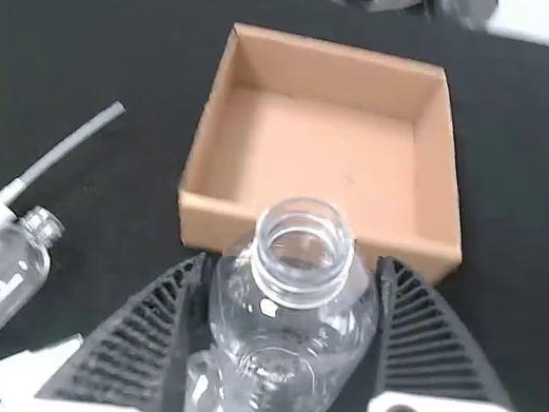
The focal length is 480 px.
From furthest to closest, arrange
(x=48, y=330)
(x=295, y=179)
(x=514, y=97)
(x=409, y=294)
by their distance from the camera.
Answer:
1. (x=514, y=97)
2. (x=295, y=179)
3. (x=48, y=330)
4. (x=409, y=294)

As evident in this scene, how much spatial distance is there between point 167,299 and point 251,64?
0.264m

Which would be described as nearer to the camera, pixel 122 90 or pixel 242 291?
pixel 242 291

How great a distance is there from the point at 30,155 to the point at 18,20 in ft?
0.430

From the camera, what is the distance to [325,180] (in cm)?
32.3

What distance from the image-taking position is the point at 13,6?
370mm

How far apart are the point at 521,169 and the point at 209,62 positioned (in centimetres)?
24.6

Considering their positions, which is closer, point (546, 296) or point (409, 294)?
point (409, 294)

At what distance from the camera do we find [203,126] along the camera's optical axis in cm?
27.3

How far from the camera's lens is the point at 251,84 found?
35.6cm

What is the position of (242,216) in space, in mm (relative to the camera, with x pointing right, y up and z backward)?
(-16, -5, -245)

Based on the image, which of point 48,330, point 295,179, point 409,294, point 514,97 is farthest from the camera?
point 514,97

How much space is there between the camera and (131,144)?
321 millimetres

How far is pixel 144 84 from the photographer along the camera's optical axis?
0.348 meters

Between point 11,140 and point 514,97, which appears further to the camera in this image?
point 514,97

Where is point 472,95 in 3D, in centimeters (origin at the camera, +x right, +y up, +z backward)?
(15.9, 8.9, -38.4)

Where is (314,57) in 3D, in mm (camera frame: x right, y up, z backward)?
(28, 102, -325)

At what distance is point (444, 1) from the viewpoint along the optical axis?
48.23 inches

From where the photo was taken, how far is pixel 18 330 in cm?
25.5

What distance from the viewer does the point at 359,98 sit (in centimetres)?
35.0

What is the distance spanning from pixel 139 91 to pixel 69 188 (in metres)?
0.091

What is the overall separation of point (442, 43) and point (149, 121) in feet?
0.849

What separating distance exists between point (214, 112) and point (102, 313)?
0.134 meters
